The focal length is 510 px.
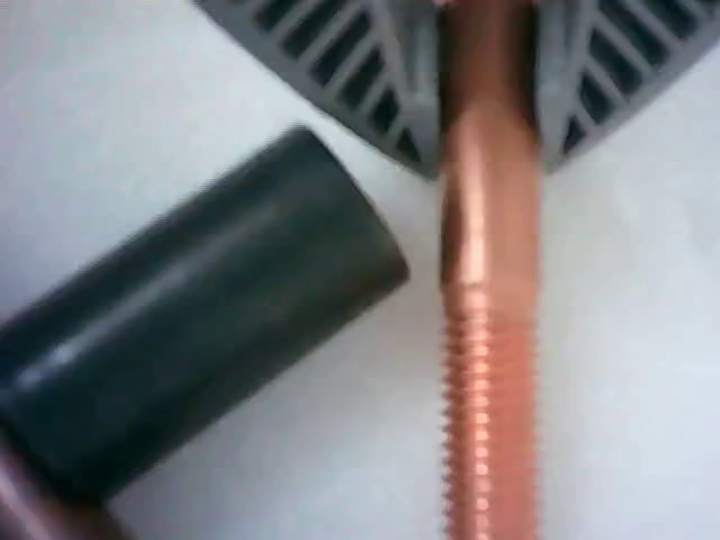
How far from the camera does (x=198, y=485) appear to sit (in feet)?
0.439

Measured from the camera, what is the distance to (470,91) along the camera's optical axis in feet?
0.274

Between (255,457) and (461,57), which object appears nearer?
(461,57)

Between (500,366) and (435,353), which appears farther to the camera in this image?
(435,353)

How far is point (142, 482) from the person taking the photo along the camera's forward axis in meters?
0.135

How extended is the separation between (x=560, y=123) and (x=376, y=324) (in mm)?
61

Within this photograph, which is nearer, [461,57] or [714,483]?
[461,57]

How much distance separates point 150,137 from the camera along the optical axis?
0.108 m

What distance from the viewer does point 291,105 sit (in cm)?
10.6

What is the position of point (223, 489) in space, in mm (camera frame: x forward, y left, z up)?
(134, 32, -59)

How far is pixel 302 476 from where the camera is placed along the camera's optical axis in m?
0.132

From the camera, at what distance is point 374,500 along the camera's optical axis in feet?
0.438

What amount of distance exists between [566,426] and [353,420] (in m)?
0.052

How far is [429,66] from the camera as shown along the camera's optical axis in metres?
0.072

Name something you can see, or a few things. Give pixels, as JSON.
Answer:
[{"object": "copper bolt", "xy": [489, 293]}, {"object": "black sleeve", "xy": [190, 360]}]

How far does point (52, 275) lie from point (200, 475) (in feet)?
0.203

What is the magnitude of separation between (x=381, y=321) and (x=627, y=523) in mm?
85

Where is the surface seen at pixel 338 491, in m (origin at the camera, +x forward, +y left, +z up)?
(0.133, 0.003, -0.059)
